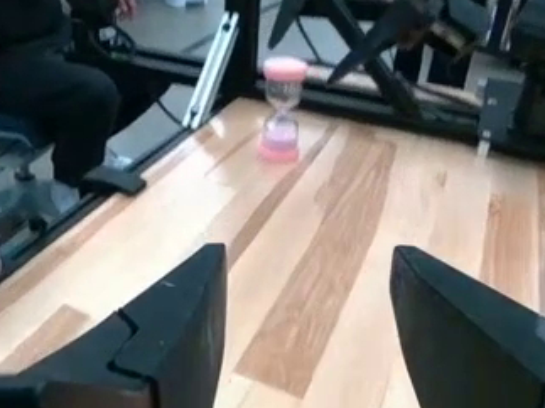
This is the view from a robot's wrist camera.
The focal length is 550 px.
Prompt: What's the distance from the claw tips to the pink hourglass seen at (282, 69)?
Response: Roughly 0.442 m

